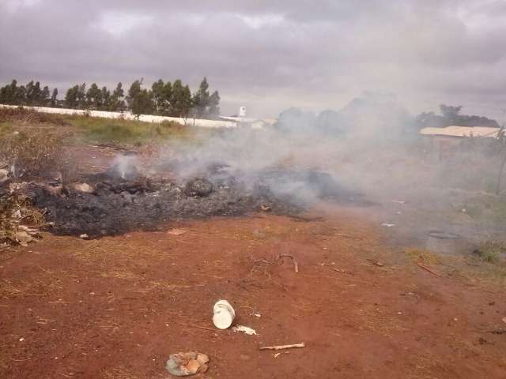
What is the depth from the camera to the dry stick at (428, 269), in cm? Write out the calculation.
Edges: (416, 263), (441, 275)
True size across the line of sight ≈ 42.4 cm
Size in pixels = √((441 − 416)² + (275 − 263)²) = 28 px
Focal length ≈ 380 px
Distance from the camera = focal length × true size / size in pixels = 380 × 42.4 / 28 = 575.4 cm
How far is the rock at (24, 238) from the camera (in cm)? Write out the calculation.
Edges: (16, 232), (29, 243)
True size across the line of sight ≈ 24.6 cm
Size in pixels = √((29 − 16)² + (243 − 232)²) = 17 px
Distance from the camera = focal length × true size / size in pixels = 380 × 24.6 / 17 = 549.9 cm
